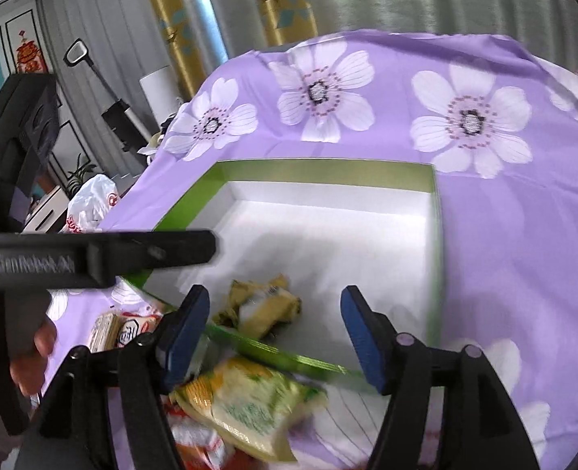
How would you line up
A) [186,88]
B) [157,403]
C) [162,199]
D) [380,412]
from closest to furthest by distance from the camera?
[157,403] < [380,412] < [162,199] < [186,88]

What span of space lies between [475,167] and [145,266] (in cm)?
41.6

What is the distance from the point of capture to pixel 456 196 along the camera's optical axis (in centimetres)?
26.3

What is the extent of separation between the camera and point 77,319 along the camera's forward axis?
0.820 feet

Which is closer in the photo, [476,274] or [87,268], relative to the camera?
[87,268]

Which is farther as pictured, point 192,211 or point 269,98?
point 269,98

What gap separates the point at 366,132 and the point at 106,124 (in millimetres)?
1927

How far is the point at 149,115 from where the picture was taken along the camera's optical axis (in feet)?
3.90

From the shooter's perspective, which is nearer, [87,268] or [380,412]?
[87,268]

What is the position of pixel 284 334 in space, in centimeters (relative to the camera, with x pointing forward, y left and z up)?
(20.4, 0.4, -8.6)

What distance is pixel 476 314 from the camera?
163 mm

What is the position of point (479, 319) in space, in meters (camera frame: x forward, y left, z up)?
(0.158, -0.164, -0.073)

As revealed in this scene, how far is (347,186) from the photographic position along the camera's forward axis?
0.27m

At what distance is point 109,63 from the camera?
962mm

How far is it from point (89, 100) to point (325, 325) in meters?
2.18

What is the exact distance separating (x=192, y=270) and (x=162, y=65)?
4.112 feet

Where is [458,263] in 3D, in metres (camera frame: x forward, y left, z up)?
(0.203, -0.167, -0.029)

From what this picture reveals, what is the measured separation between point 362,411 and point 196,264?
15.4 centimetres

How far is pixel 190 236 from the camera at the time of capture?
111 mm

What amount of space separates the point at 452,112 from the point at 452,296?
1.062 ft

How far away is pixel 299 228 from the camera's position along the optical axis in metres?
0.29

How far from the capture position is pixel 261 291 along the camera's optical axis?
18.7 centimetres

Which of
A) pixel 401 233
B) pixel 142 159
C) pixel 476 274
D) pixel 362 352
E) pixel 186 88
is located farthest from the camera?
pixel 142 159
